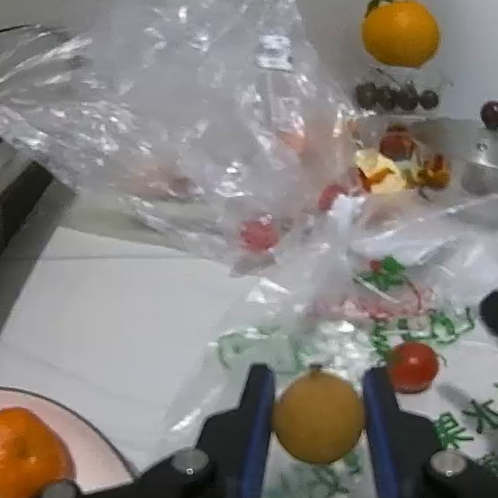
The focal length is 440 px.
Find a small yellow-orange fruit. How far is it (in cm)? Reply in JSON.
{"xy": [318, 417], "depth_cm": 10.9}
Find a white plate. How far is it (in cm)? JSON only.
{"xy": [82, 438], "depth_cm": 15.0}
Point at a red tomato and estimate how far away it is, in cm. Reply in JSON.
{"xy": [413, 367], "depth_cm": 21.2}
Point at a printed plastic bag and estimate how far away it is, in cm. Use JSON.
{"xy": [461, 431], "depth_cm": 20.1}
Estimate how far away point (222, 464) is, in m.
0.080
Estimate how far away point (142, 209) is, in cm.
32.4
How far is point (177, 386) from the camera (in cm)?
21.9
